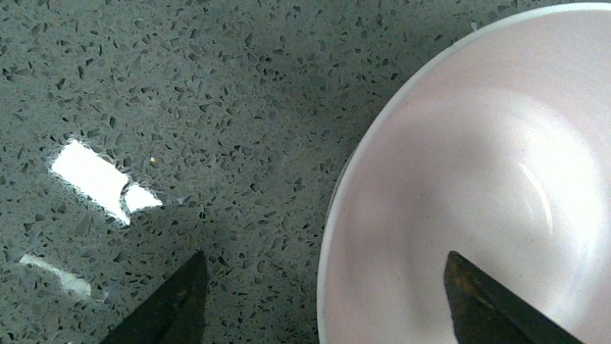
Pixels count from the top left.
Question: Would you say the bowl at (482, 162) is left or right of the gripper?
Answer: Right

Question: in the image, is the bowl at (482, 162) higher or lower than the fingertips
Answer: Higher

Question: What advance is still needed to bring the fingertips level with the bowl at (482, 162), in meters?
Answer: 0.035 m

